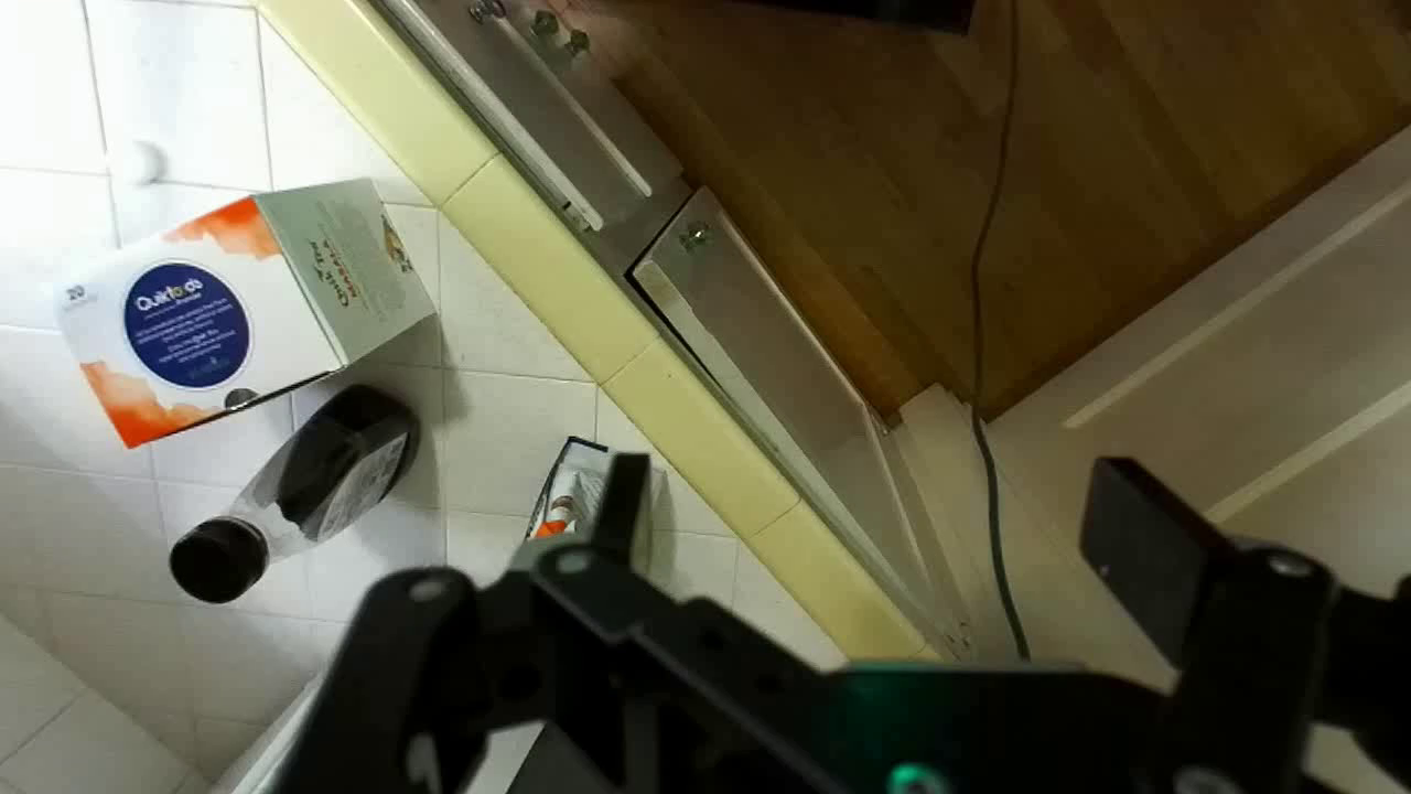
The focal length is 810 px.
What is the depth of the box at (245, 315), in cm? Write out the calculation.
Actual size ≈ 9.5 cm
Edge pixels: (205, 215), (277, 392)
Apparent size = √((277 - 205)² + (392 - 215)²) = 191 px
Depth = focal length · actual size / apparent size = 810 · 9.5 / 191 = 40.3 cm
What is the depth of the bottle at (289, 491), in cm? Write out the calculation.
Actual size ≈ 6.0 cm
Edge pixels: (265, 466), (331, 536)
Apparent size = √((331 - 265)² + (536 - 466)²) = 96 px
Depth = focal length · actual size / apparent size = 810 · 6.0 / 96 = 50.6 cm
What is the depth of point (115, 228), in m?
0.54
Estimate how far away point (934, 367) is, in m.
1.50
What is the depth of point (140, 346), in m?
0.42
